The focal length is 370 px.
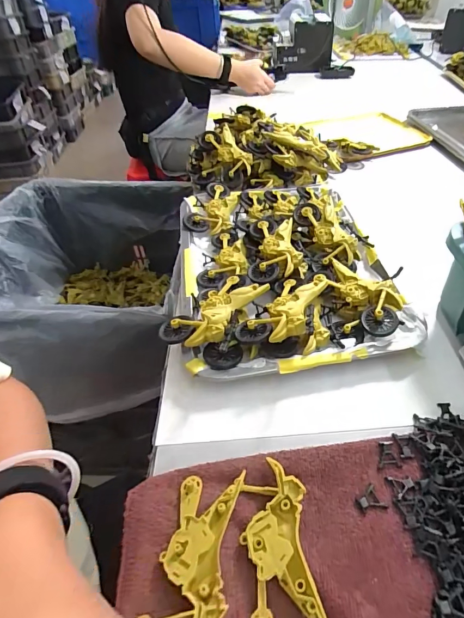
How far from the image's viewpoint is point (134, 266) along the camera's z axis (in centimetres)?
105.0

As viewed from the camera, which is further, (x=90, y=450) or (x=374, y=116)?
(x=90, y=450)

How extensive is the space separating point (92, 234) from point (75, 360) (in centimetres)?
44.4

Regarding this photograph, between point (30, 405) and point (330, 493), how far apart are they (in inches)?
10.24

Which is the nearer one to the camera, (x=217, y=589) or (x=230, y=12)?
(x=217, y=589)

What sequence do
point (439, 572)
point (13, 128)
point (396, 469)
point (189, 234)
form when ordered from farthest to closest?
point (13, 128), point (189, 234), point (396, 469), point (439, 572)

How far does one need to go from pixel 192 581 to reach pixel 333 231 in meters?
0.378

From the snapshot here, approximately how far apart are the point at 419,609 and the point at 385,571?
2.7 centimetres

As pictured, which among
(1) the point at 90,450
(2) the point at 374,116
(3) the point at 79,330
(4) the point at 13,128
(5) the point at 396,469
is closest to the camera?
(5) the point at 396,469

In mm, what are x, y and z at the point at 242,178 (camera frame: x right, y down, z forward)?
(20, -223, 605)

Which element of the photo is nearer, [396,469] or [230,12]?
[396,469]

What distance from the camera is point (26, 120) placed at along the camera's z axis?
2.184 meters

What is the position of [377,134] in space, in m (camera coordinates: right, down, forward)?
(0.344, -0.415, 0.797)

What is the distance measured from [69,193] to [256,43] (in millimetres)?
1047

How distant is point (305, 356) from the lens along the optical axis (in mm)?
360

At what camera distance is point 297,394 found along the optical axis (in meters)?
0.362

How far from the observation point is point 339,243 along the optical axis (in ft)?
1.473

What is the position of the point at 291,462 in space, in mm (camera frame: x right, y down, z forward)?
(52, 125, 309)

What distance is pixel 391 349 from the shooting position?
36.5cm

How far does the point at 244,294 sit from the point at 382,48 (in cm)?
137.9

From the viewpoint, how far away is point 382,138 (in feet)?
2.590

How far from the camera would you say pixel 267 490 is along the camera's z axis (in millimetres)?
294

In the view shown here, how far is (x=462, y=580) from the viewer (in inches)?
9.47
